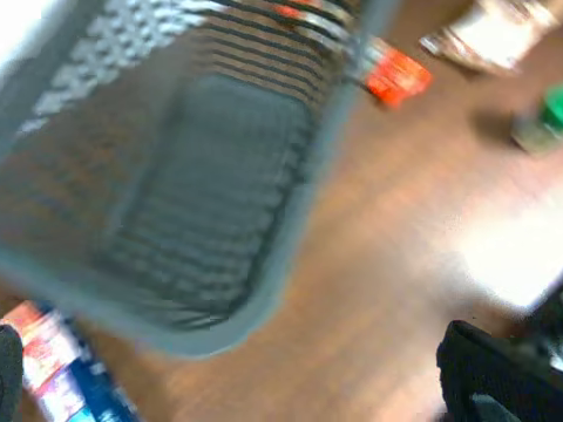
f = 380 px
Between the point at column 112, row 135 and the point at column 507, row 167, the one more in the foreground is the point at column 112, row 135.
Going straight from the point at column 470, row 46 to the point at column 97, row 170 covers 63.3cm.
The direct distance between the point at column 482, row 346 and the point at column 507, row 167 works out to 63.6cm.
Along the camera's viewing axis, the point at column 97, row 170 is 47.3cm out.
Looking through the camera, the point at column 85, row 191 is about 45.9cm away.
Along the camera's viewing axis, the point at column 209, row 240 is 53.6cm out.
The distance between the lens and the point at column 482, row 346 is 8.3cm.
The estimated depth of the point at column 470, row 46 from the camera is 67.1cm.
